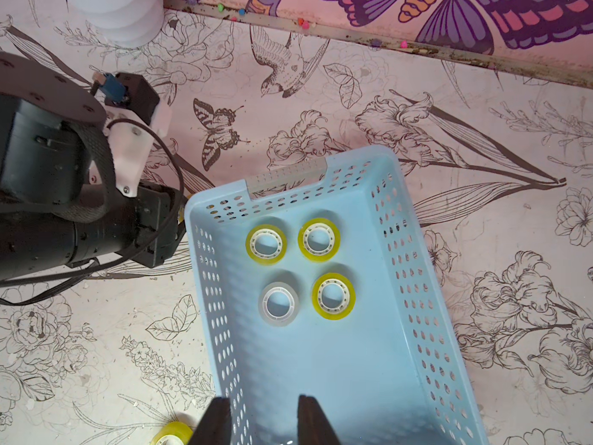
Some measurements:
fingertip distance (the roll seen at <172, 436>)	277 mm
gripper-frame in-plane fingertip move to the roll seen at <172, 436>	left 101 mm, down 221 mm
